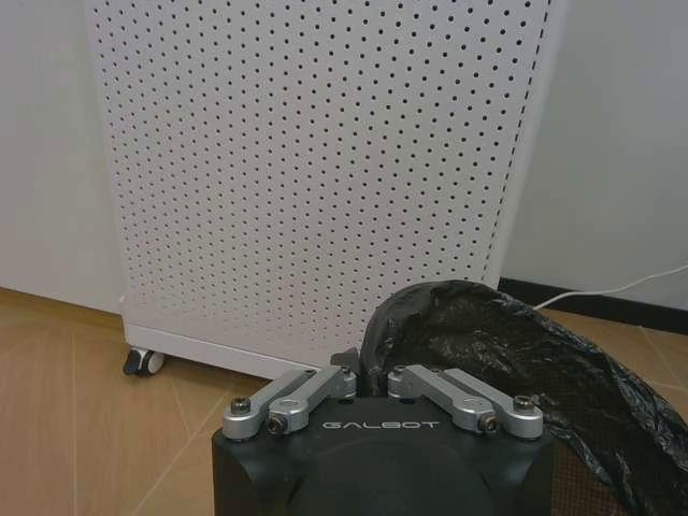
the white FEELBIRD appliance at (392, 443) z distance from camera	No white FEELBIRD appliance visible.
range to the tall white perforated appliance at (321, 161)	19.1 inches.
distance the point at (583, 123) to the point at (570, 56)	5.3 inches.
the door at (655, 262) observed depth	Not found.
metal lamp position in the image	Not visible.
